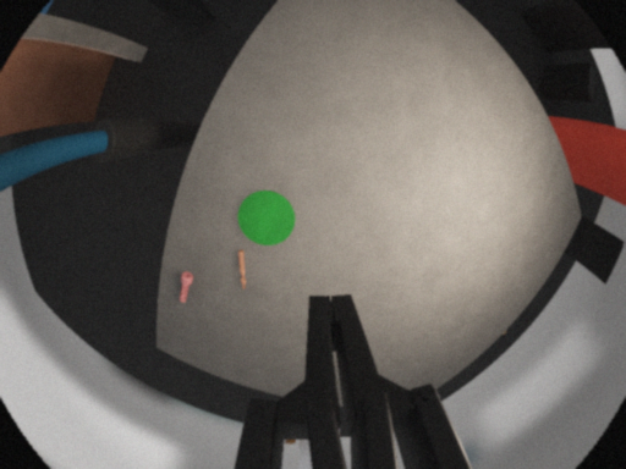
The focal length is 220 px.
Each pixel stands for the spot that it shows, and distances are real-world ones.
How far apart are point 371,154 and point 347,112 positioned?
7.5 centimetres

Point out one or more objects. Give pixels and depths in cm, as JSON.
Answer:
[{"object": "coaster", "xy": [267, 218], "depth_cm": 35.8}, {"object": "bolt", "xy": [186, 282], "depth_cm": 38.8}]

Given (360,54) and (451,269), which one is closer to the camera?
(360,54)

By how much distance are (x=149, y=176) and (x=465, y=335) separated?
1.893m

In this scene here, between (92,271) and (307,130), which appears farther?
(92,271)

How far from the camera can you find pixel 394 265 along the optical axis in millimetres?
409

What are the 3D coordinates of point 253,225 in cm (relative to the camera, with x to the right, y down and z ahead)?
(-10.1, -1.6, 36.3)

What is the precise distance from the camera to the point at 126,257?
4.734ft

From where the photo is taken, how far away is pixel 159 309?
456 millimetres

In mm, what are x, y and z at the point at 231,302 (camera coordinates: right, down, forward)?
(-177, 148, 439)

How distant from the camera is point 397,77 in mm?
267

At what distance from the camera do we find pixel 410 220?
37.0 cm

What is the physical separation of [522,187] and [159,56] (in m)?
1.908

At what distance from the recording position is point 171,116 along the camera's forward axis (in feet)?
3.402

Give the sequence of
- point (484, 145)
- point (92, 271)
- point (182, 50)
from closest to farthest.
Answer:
point (484, 145) → point (182, 50) → point (92, 271)

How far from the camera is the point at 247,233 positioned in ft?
1.210

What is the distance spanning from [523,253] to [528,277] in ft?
0.480

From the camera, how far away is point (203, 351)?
523mm
